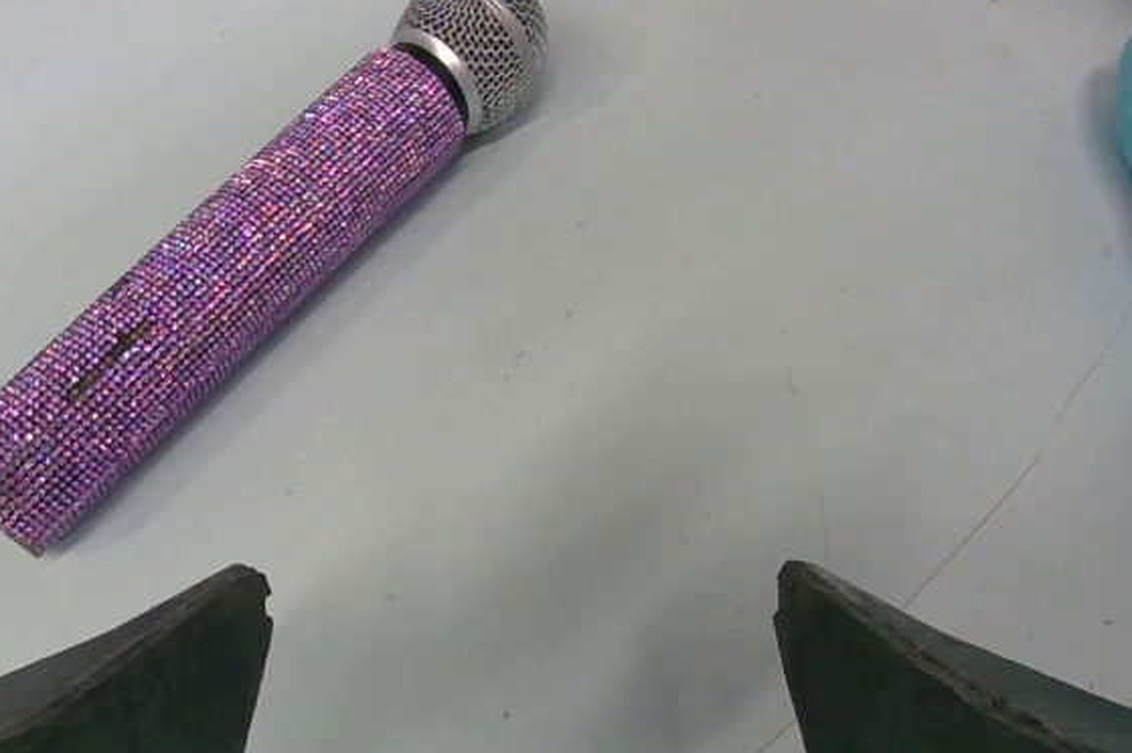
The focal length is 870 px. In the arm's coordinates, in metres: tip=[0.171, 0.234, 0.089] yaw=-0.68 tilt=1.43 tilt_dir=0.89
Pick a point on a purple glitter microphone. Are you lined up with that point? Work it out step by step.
Purple glitter microphone: at (108, 389)
Where the gripper would land if lowered straight down: (526, 714)
Offset right in the image ~ -0.107 m
Offset up in the image ~ 0.073 m
Image right, in the arm's axes = (cos(yaw), sin(yaw)) = (cos(-0.68), sin(-0.68)) = (0.778, -0.629)
Image up, in the arm's axes = (-sin(yaw), cos(yaw)) = (0.629, 0.778)
Move = offset right * image right + offset up * image up = -0.107 * (0.778, -0.629) + 0.073 * (0.629, 0.778) = (-0.037, 0.124) m
Target = tip + move = (0.171, 0.234) + (-0.037, 0.124) = (0.134, 0.358) m
Distance to move = sqrt((-0.037)**2 + 0.124**2) = 0.129 m
Lined up (within 0.02 m)? 0.129 >= 0.02, so no
